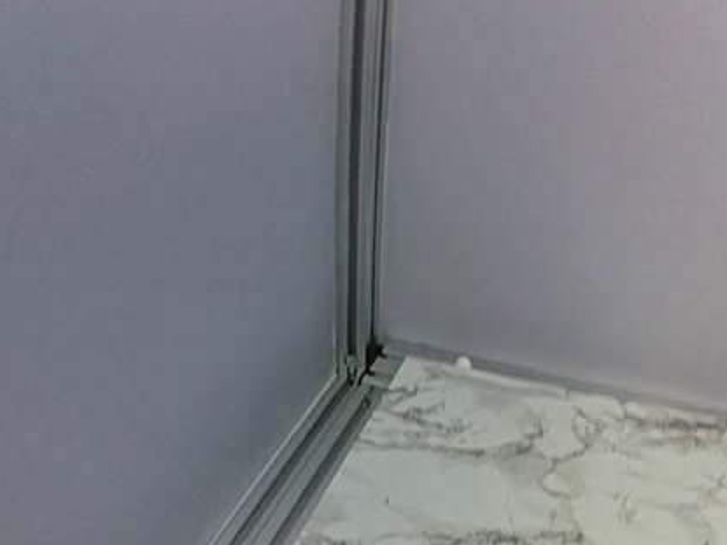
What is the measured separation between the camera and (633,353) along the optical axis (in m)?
0.466

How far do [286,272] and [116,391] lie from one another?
18.1cm

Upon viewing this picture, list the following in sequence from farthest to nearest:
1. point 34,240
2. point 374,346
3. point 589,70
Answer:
point 374,346
point 589,70
point 34,240

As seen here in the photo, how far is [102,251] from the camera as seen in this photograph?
24.4 centimetres

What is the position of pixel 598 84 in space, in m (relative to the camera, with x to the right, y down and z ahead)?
(0.170, -0.143, 0.402)

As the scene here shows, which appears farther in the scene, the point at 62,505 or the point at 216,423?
the point at 216,423

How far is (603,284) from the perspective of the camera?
45.7 cm

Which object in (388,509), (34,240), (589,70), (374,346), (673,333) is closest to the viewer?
(34,240)

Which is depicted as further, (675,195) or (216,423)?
(675,195)

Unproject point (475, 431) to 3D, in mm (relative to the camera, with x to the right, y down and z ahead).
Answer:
(81, 116, 413)

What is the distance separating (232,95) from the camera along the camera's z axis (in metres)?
0.320

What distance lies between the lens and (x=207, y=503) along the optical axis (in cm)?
34.6

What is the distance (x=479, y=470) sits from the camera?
376 millimetres

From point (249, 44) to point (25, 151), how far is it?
16.8 cm

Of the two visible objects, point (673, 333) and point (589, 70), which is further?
point (673, 333)

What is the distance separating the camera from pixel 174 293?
0.299 meters

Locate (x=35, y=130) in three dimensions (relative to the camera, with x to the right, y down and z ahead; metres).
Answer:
(-0.123, -0.055, 0.197)

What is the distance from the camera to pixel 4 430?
0.641 feet

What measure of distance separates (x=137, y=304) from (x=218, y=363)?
8.8 centimetres

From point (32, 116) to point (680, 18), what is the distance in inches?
15.94

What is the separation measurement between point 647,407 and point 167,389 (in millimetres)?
363

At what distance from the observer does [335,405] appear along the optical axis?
1.545 feet

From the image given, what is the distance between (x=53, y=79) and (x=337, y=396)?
353 mm
